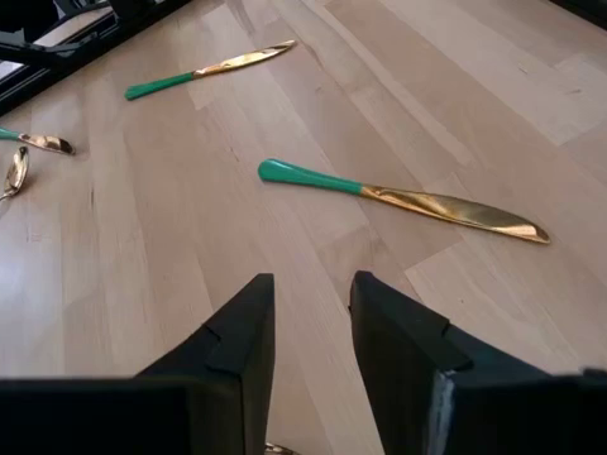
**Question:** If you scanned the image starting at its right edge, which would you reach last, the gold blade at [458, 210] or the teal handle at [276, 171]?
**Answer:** the teal handle

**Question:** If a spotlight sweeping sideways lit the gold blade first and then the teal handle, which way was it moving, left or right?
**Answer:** left

